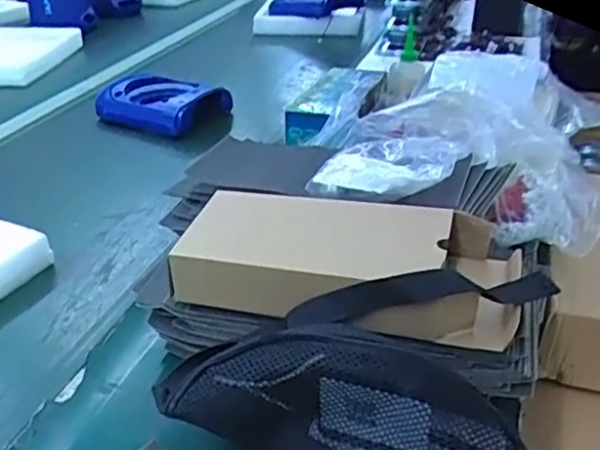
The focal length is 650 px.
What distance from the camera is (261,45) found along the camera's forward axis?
146.2cm

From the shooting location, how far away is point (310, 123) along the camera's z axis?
0.962 metres

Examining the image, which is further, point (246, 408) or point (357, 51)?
point (357, 51)

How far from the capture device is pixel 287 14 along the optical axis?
1477 mm

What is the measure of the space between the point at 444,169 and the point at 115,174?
62.4 centimetres

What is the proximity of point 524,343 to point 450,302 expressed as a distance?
2.73 inches

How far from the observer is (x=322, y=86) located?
40.85 inches

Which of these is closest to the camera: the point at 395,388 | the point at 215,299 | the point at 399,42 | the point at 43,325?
the point at 395,388

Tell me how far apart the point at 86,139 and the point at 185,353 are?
2.057 feet

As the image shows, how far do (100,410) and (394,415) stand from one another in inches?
10.55

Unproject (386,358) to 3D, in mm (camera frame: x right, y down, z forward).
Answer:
(59, 94, 454)

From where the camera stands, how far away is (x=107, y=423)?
547 millimetres

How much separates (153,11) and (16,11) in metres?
0.342

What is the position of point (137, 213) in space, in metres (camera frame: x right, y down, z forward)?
(-0.227, -0.016, 0.882)

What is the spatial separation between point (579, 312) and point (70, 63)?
123.8cm

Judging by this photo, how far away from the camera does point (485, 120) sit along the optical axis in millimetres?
746

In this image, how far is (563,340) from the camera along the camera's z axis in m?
0.787

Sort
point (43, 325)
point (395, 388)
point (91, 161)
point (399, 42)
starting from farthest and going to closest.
1. point (399, 42)
2. point (91, 161)
3. point (43, 325)
4. point (395, 388)

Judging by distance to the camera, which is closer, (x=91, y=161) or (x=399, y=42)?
(x=91, y=161)

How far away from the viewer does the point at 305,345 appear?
0.465 m

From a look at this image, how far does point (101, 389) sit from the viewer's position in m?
0.581

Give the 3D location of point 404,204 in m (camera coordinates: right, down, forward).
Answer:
(0.094, -0.018, 0.620)

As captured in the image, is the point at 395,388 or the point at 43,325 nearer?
the point at 395,388
